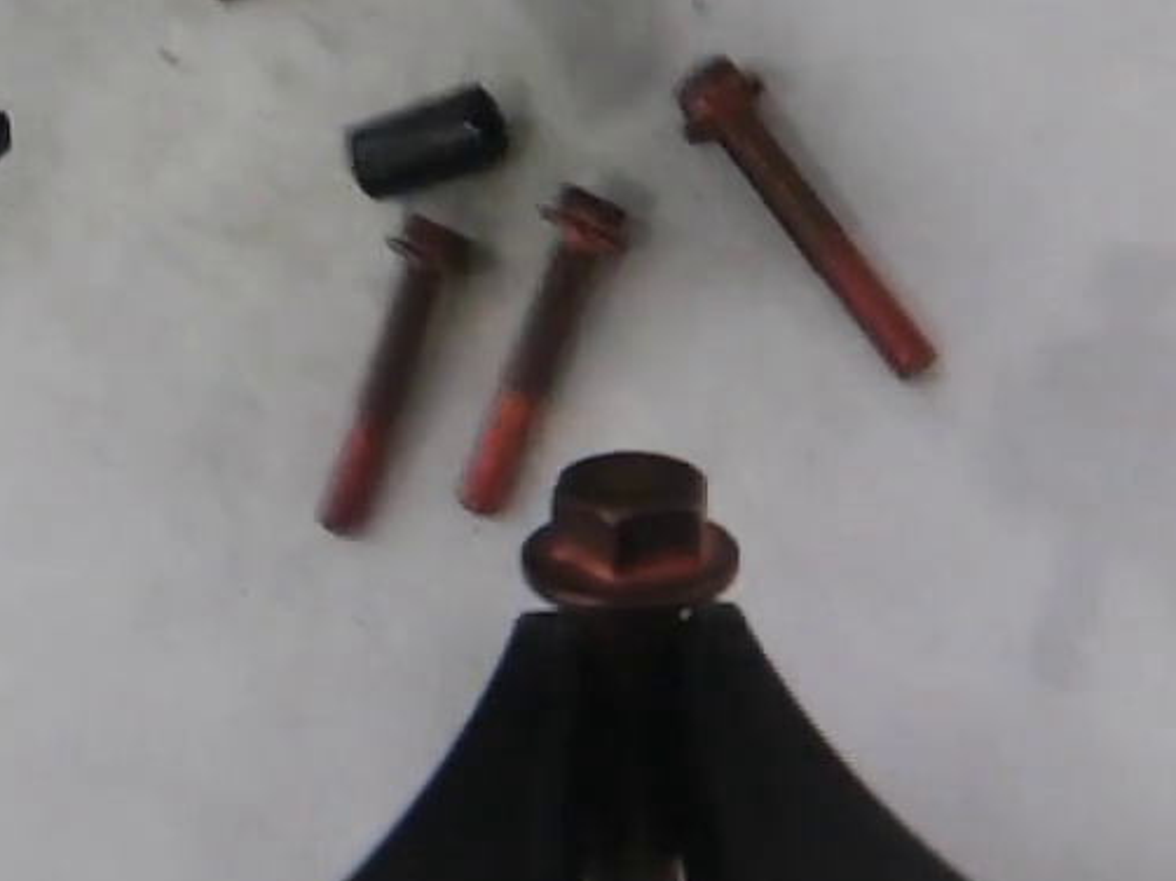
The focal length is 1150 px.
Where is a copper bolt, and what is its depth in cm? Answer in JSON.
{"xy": [591, 226], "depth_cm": 24.1}
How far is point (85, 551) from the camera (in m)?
0.278
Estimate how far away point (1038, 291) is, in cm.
22.5
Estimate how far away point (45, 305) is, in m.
0.284
